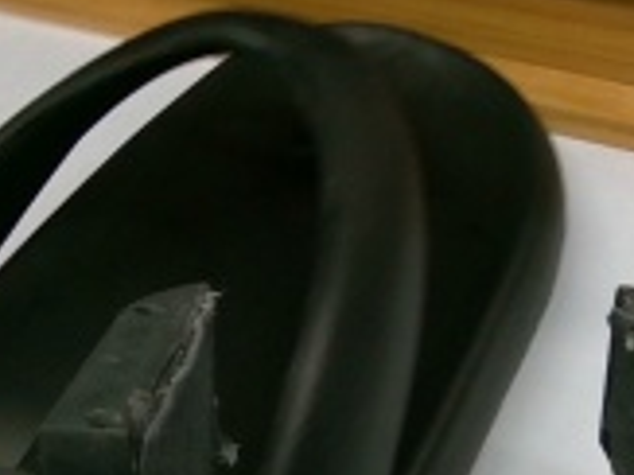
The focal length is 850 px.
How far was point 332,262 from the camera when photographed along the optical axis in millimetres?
133

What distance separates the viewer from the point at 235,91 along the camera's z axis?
23.9 cm

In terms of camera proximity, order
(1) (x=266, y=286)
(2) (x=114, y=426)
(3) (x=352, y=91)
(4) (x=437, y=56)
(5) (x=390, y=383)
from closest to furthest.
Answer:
(2) (x=114, y=426) → (5) (x=390, y=383) → (3) (x=352, y=91) → (1) (x=266, y=286) → (4) (x=437, y=56)

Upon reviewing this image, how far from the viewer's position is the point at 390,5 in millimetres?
309

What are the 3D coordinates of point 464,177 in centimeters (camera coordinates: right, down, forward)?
(3.6, -1.4, 20.6)

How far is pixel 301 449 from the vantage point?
0.115 m

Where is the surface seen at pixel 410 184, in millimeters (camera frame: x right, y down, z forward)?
(16, -9, 149)

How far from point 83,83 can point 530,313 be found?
0.103m

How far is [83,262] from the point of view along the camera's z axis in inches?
7.30

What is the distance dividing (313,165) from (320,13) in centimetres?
11.1

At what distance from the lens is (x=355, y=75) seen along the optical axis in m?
0.167

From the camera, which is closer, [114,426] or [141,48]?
[114,426]

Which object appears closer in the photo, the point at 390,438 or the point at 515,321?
the point at 390,438

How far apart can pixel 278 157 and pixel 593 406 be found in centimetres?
9.7

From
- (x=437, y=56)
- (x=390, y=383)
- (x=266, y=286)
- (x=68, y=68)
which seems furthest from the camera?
(x=68, y=68)

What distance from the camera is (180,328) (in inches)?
3.50

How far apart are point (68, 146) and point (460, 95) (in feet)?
0.357

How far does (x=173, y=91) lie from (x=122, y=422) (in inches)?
8.62

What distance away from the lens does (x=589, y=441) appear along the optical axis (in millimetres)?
175

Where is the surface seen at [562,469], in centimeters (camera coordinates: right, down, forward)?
(5.0, 4.8, 17.0)

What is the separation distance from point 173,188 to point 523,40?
5.66 inches

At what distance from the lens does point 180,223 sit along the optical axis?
19.7cm

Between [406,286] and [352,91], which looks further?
[352,91]
